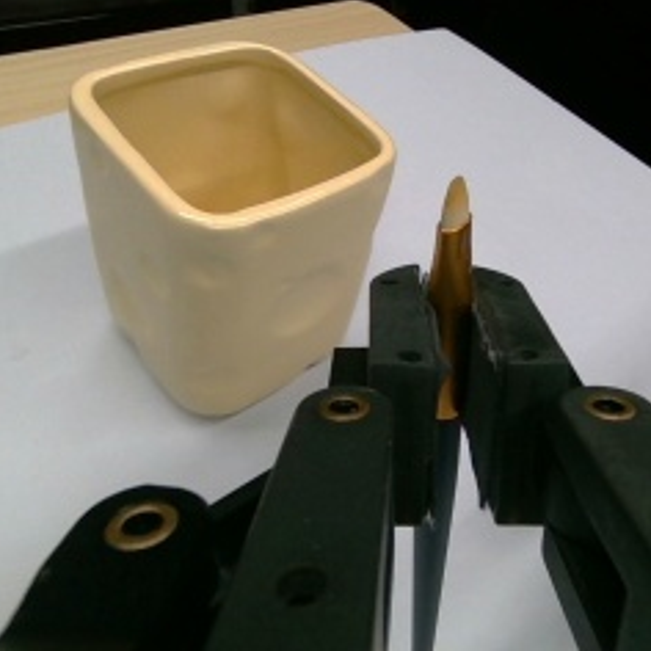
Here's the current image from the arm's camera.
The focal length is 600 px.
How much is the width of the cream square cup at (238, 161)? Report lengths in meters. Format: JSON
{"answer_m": 0.106}

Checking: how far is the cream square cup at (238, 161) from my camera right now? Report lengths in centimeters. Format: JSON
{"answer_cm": 24.9}

